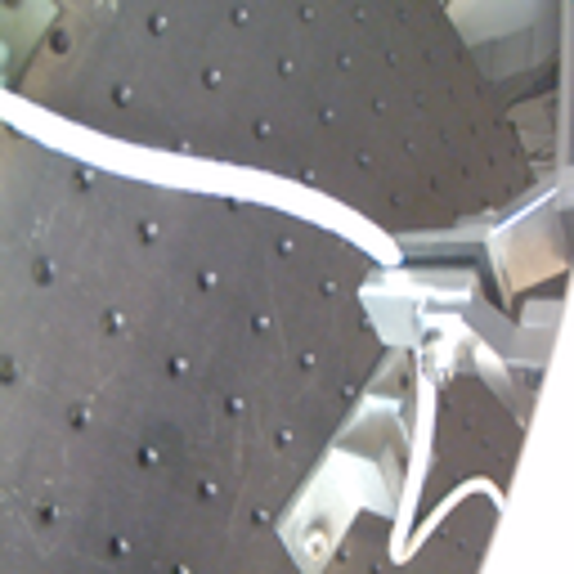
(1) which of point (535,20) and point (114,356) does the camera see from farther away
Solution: point (535,20)
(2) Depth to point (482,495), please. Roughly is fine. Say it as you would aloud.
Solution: twenty-six centimetres
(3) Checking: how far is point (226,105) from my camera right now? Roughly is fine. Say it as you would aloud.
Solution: sixteen centimetres
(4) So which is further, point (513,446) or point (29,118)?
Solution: point (513,446)
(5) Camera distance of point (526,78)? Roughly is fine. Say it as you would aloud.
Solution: sixty-seven centimetres
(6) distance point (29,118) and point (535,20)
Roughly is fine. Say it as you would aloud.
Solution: eighty-two centimetres
